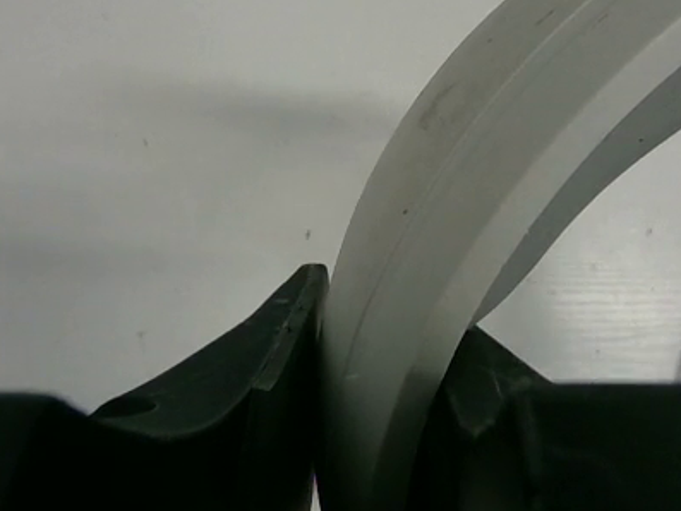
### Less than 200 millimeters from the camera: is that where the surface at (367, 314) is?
Yes

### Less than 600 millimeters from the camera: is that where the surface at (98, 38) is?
Yes

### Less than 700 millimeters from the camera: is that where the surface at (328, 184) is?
Yes

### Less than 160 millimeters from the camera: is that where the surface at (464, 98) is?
Yes

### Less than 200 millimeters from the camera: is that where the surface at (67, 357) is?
No

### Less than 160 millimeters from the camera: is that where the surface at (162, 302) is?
No

